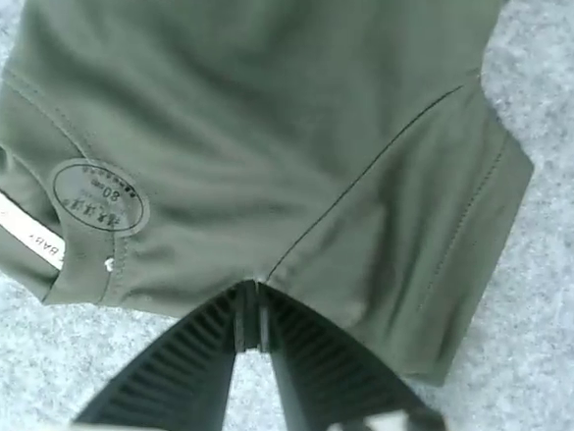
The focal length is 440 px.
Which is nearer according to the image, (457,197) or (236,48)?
(236,48)

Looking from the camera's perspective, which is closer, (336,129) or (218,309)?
(218,309)

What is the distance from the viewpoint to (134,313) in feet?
0.688

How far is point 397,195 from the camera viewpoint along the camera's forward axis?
0.619 feet

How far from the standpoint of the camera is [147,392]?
0.087m

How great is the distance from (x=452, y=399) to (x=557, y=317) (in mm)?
64

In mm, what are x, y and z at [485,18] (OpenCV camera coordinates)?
(73, -72, 164)

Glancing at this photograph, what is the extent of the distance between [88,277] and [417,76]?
0.156m

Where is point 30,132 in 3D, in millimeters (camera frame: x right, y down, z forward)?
(-95, -31, 164)

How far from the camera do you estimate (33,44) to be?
16.2 cm

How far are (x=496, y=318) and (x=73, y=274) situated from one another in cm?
19.0

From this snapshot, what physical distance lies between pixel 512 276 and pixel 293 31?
143mm

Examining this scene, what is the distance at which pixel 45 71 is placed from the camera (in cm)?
16.4

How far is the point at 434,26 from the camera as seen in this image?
165mm

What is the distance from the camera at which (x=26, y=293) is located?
20.5 cm

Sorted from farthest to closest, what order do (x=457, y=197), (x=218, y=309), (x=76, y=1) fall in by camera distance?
(x=457, y=197) > (x=76, y=1) > (x=218, y=309)

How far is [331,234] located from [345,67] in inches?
2.73

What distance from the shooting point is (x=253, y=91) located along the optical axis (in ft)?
0.567

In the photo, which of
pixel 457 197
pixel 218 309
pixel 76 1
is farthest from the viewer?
pixel 457 197

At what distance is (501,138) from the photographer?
18.0 centimetres

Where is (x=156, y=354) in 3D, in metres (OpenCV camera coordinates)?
(-0.029, 0.031, 0.098)

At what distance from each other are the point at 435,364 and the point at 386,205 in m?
0.088

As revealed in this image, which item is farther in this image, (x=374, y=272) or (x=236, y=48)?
(x=374, y=272)
